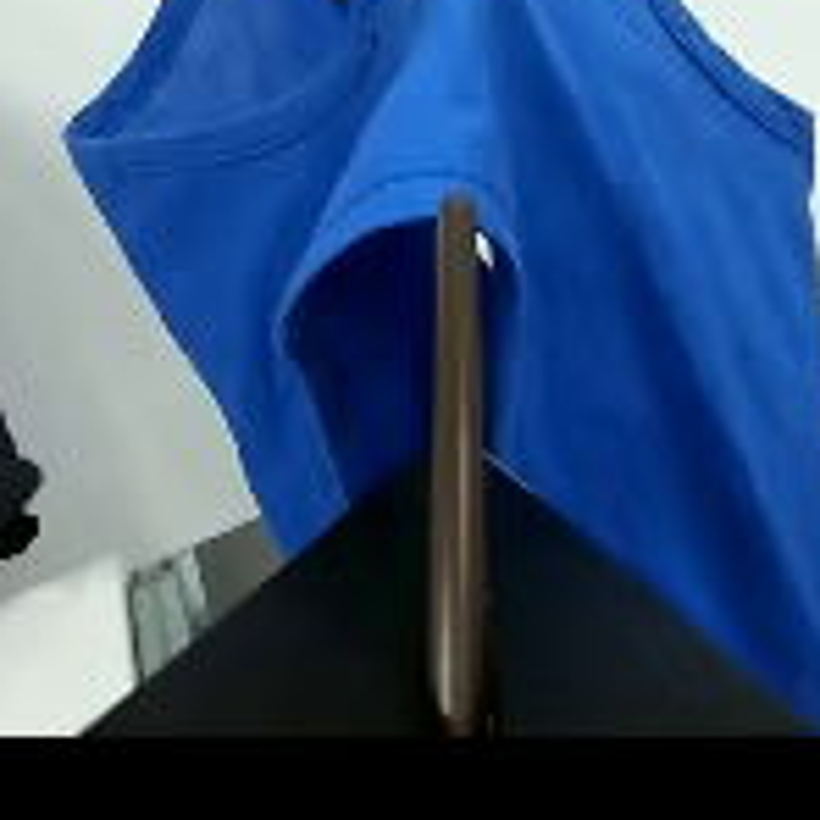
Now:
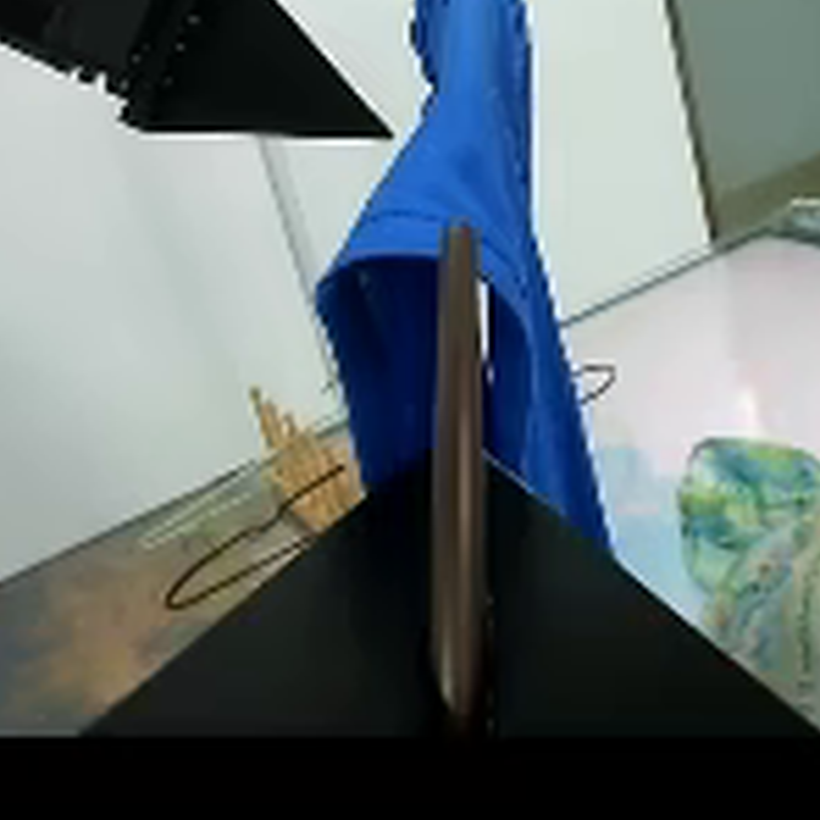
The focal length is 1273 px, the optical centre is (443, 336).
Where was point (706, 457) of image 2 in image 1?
out of view
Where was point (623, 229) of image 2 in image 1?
out of view
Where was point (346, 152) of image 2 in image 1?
hidden
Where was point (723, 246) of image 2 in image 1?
out of view
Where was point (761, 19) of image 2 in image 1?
out of view
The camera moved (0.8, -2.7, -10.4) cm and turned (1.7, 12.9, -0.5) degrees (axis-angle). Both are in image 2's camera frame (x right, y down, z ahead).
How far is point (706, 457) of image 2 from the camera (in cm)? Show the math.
Match in image 1: out of view, so can't triangulate
Estimated depth ~ 97.8 cm
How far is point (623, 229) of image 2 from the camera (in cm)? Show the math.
Match in image 1: out of view, so can't triangulate
Estimated depth ~ 134.2 cm
